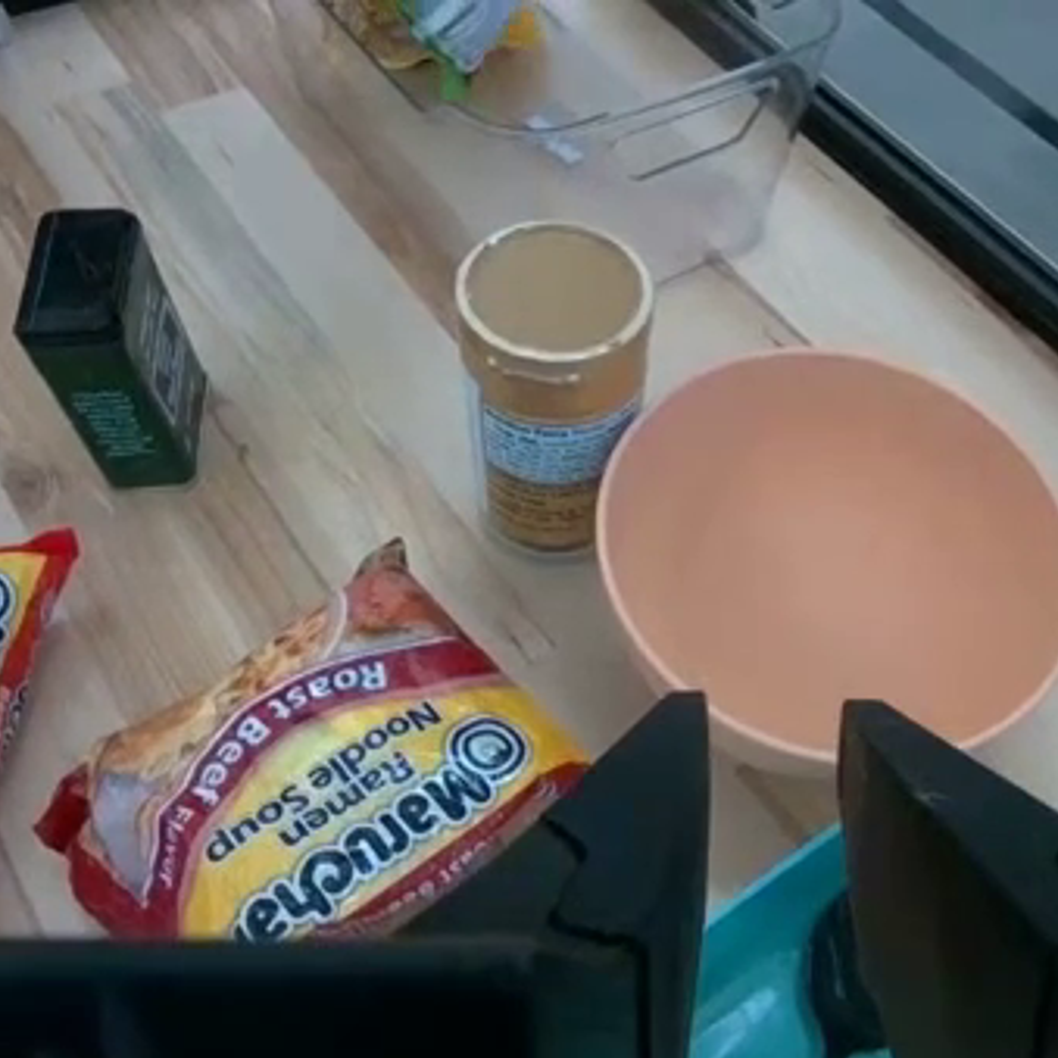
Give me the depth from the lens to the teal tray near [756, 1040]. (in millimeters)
I'd estimate 292 millimeters.
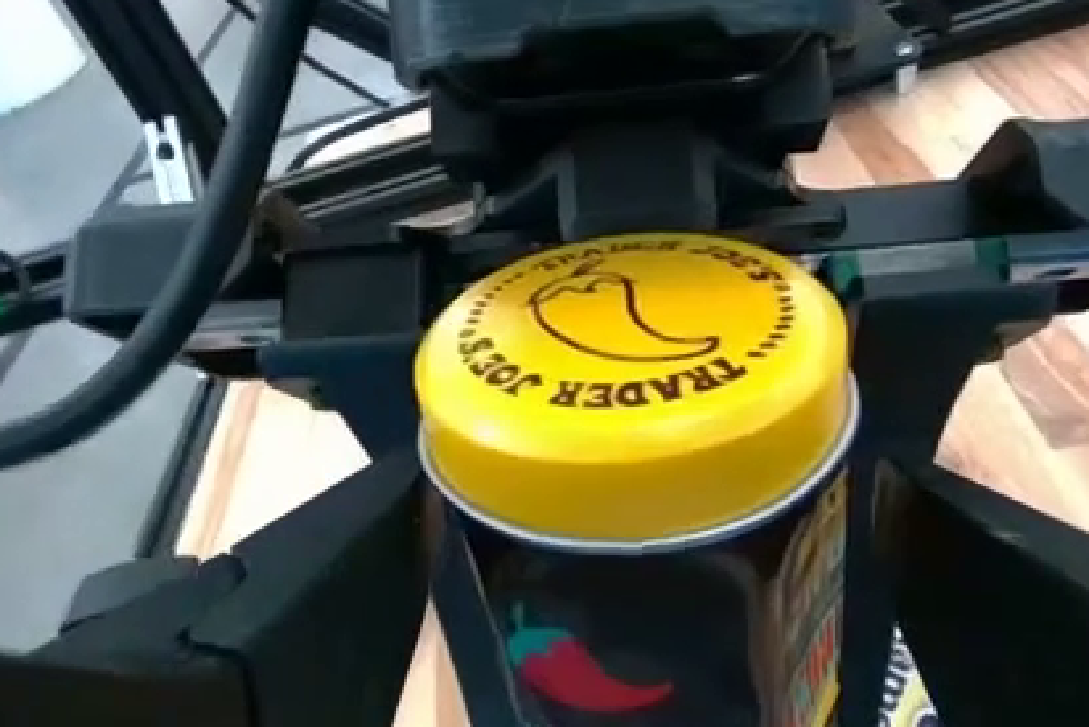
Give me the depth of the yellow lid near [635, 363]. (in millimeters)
I'd estimate 87 millimeters.
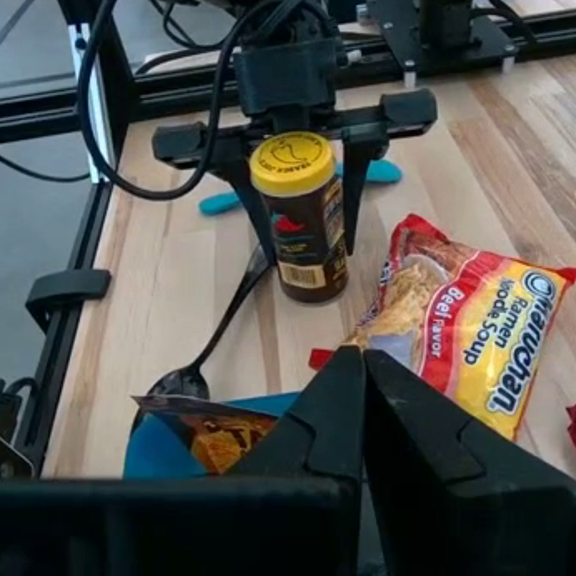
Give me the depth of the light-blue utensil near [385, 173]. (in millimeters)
I'd estimate 463 millimeters.
